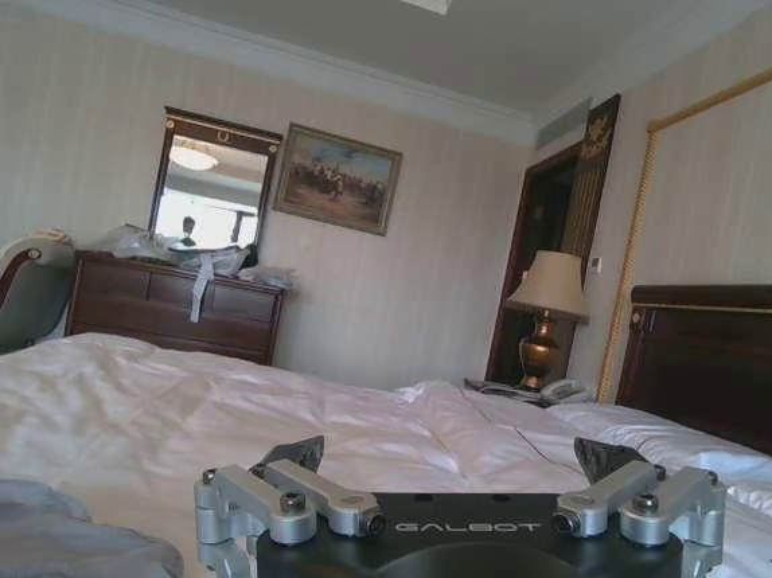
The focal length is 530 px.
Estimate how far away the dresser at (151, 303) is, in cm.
295.0
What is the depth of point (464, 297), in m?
4.032
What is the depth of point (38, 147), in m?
3.319
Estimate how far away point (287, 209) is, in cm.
368.2
